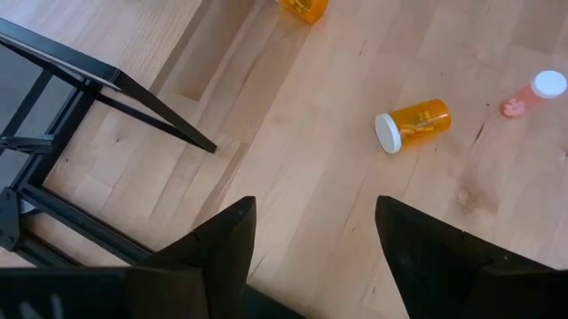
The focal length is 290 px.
The camera's distance to the spot at pixel 301,254 comes out to thirty-two centimetres.
Going straight from the spot at pixel 453,108 to the spot at pixel 436,103 covers five centimetres.
Along the camera's viewing axis, the spot at pixel 436,103 is thirty-one centimetres out.
The spot at pixel 453,108 lies at roughly thirty-four centimetres from the camera.
